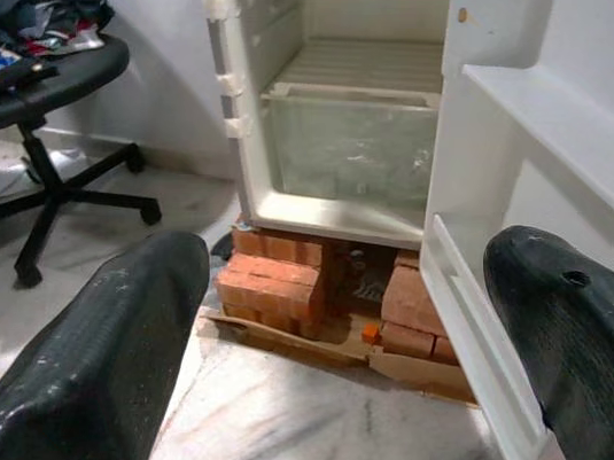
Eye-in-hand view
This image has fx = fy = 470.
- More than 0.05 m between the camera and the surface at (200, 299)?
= Yep
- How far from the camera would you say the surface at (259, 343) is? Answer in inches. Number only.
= 39.6
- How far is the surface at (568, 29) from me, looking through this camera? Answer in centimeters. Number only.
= 44.9
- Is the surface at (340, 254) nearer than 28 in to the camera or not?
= Nope
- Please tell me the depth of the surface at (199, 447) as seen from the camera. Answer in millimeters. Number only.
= 846
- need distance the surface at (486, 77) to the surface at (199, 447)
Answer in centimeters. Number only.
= 76.6
